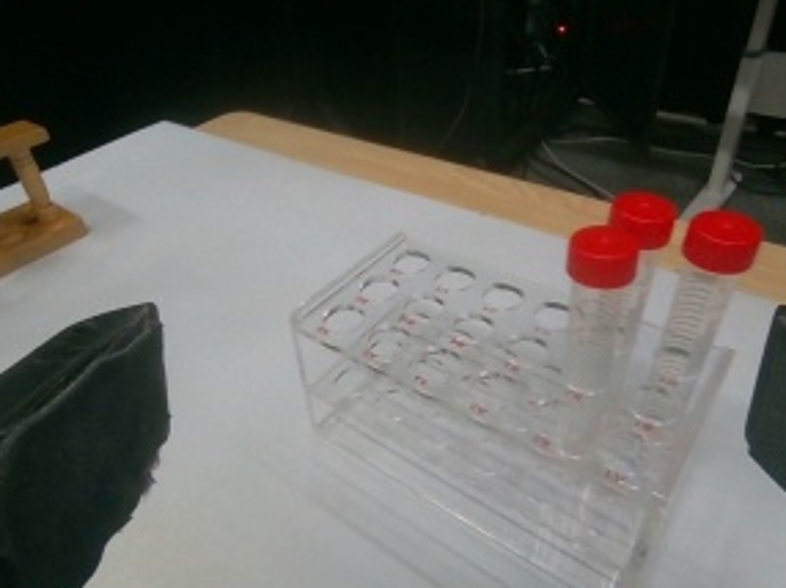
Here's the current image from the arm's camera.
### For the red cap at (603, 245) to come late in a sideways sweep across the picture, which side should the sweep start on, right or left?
left

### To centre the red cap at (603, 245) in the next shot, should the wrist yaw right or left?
right

